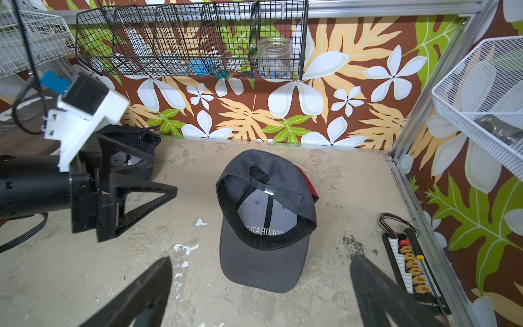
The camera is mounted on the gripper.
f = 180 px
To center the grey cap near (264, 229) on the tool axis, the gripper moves 0.006 meters to the right and 0.215 meters down.
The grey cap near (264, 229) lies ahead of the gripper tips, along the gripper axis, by 0.238 meters.
